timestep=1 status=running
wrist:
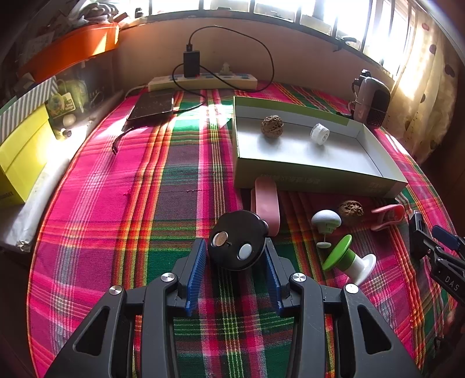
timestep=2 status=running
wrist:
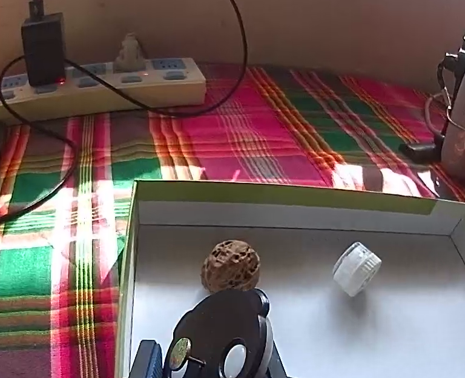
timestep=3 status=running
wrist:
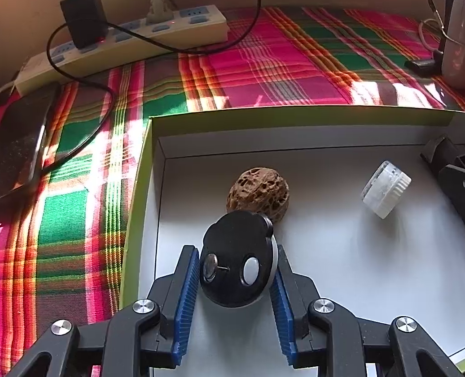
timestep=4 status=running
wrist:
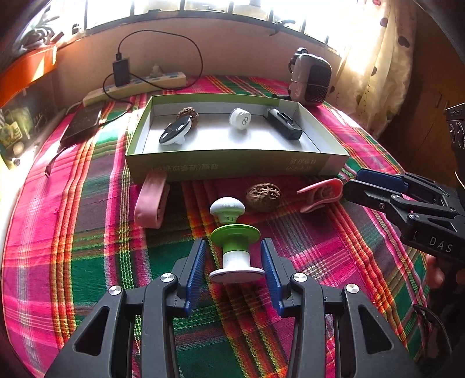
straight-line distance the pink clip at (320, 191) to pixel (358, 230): 6.6 cm.
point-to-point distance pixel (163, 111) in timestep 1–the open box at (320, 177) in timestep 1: 23.2 cm.
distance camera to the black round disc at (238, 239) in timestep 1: 11.0 cm.
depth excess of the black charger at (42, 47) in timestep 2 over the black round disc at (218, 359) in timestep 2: 20.3 cm.
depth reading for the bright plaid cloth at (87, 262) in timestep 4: 10.1 cm.
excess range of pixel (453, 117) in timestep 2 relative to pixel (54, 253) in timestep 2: 11.9 cm.
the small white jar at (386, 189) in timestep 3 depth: 12.2 cm.
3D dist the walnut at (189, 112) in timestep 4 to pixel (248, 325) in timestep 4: 22.5 cm.
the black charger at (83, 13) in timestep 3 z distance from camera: 22.0 cm.
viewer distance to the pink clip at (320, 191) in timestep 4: 15.3 cm.
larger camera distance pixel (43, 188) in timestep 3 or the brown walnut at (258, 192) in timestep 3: Pixel (43, 188) in timestep 3.
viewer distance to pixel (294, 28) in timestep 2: 46.4 cm.
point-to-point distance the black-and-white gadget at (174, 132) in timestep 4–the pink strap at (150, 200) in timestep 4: 8.9 cm.
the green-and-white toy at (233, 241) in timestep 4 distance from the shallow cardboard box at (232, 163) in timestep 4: 7.5 cm.
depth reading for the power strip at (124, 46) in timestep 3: 24.4 cm.
